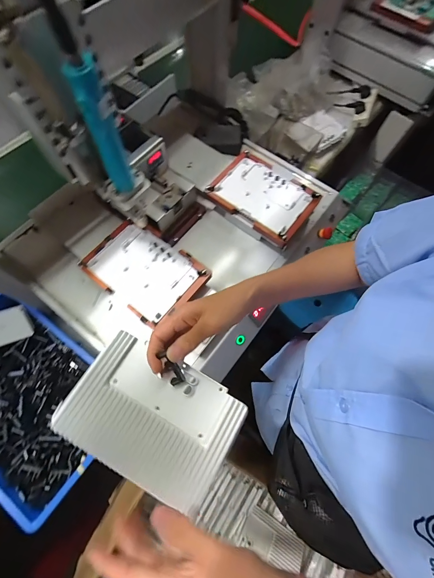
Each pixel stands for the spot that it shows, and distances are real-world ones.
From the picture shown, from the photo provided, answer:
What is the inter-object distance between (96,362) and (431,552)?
0.333 metres

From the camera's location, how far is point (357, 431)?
0.230 m

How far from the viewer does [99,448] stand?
11.64 inches

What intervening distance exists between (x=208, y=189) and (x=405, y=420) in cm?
52.9

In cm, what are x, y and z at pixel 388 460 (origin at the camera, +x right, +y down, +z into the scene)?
(13.1, 13.1, 20.5)

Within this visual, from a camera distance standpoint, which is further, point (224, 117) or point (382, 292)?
point (224, 117)

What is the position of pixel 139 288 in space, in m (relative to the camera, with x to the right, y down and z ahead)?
(-0.150, 0.000, 0.518)

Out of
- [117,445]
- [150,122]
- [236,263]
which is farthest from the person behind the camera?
[150,122]

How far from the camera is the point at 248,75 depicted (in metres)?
0.880

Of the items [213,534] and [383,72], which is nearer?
[213,534]

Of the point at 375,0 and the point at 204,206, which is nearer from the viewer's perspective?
the point at 204,206

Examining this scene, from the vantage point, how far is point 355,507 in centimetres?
22.1

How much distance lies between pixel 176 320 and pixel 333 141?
2.825 ft

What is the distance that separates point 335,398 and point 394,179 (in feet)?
3.666

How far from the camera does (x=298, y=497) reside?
394 mm

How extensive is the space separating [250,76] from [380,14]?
1.286ft

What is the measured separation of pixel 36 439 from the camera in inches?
21.90

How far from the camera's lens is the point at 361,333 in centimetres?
25.8

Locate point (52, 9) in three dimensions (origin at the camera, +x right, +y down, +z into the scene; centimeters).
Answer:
(-13.8, -23.4, 22.4)

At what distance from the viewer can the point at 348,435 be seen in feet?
0.782

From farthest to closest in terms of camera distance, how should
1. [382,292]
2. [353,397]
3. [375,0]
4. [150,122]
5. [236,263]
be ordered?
[375,0] → [150,122] → [236,263] → [382,292] → [353,397]

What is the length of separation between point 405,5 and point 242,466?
50.17 inches

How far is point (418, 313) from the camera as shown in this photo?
0.227 meters
